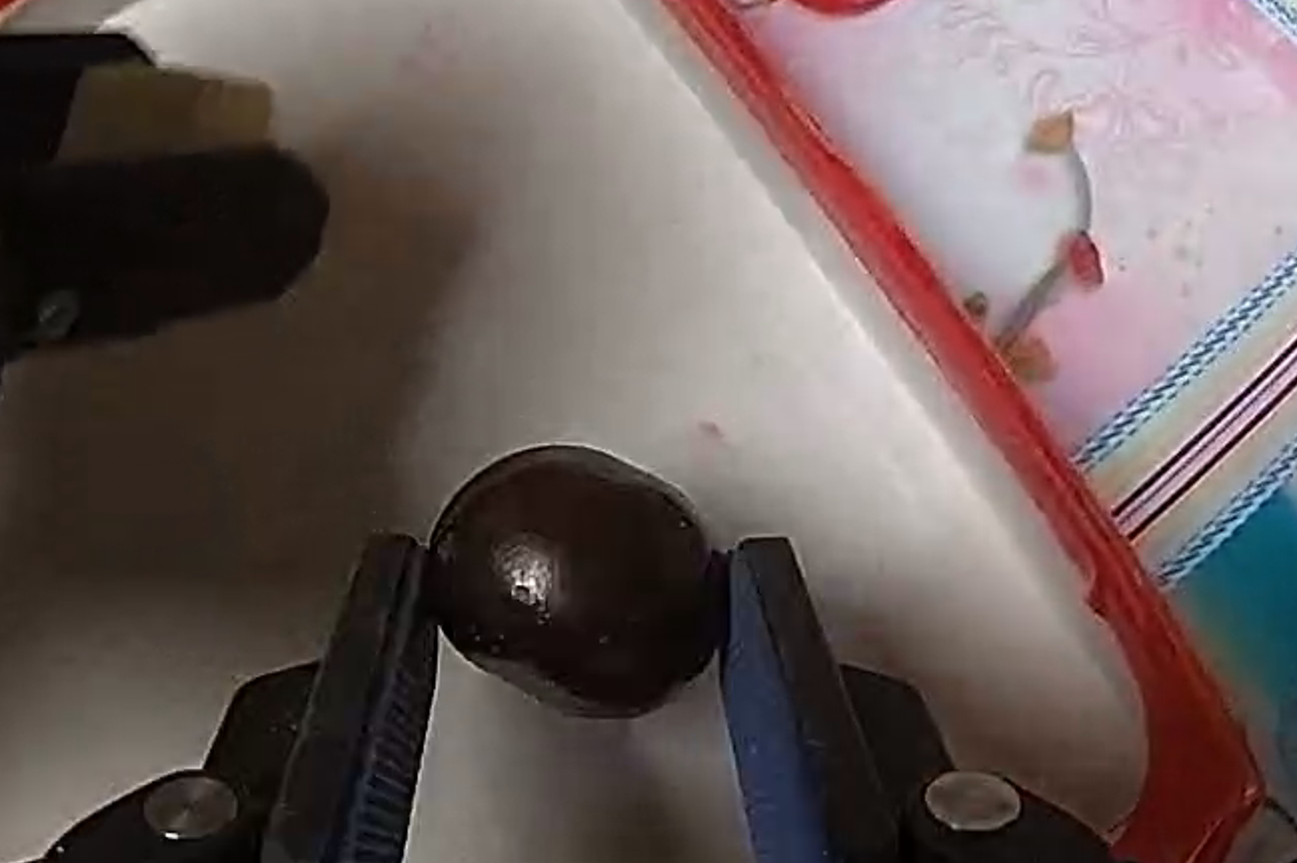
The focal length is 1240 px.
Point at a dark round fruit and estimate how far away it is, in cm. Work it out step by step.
Pixel: (574, 574)
Opposite edges: (449, 505), (712, 653)
Apparent size = √((712 - 449)² + (653 - 505)²) = 302 px
Physical size ≈ 2.9 cm
Distance = focal length × physical size / apparent size = 1240 × 2.9 / 302 = 11.9 cm
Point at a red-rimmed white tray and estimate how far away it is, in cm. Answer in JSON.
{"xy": [596, 230], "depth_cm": 17.1}
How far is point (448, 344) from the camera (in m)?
0.168
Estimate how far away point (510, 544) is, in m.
0.114
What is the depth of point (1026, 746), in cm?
13.4
